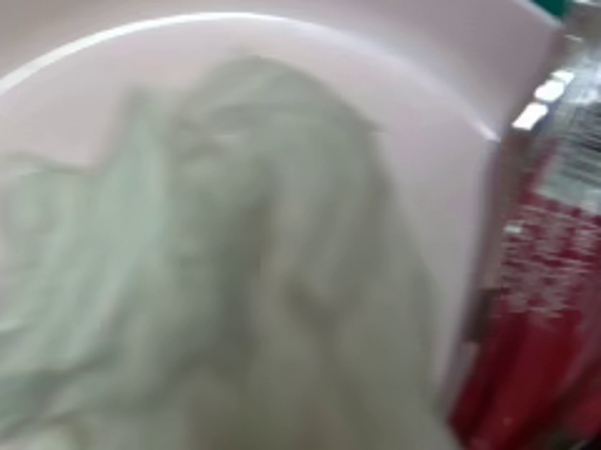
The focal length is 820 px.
[request] In the actual world, the spot at 321,398 is how far from the spot at 271,266, in cm? Round it.
[reply] 3 centimeters
[request] In the actual world, the spot at 68,293 is how far from the spot at 309,1, in cm? Round it.
[reply] 7 centimeters
[request] In the actual world, the spot at 106,288 is how far from the spot at 366,86, in cm? Round it.
[reply] 6 centimeters
[request] Tell me how far into the scene the spot at 309,1 sits, measured from the camera. (in cm) Round it.
[reply] 16 centimeters
[request] What's the camera's distance to the spot at 68,293, in cm? Round it.
[reply] 16 centimeters
[request] Looking at this photo, what's the depth of the spot at 321,398, in cm? Round it.
[reply] 16 centimeters
[request] Report the depth value at the spot at 271,266. (in cm) Round it.
[reply] 16 centimeters
[request] Report the depth value at the spot at 449,126. (in cm) Round it.
[reply] 16 centimeters
